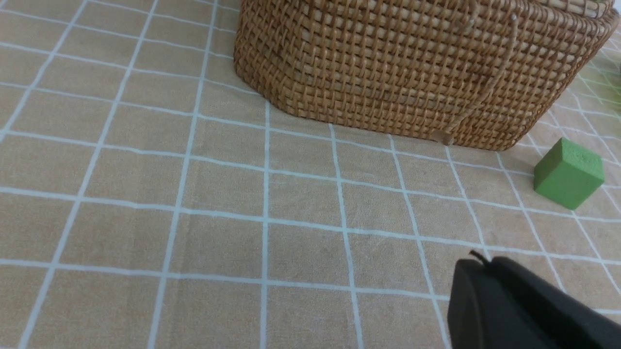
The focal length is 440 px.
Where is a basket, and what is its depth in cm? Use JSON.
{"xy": [447, 71], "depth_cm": 29.2}
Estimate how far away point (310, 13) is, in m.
0.264
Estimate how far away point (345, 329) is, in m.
0.215
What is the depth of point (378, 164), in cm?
31.2
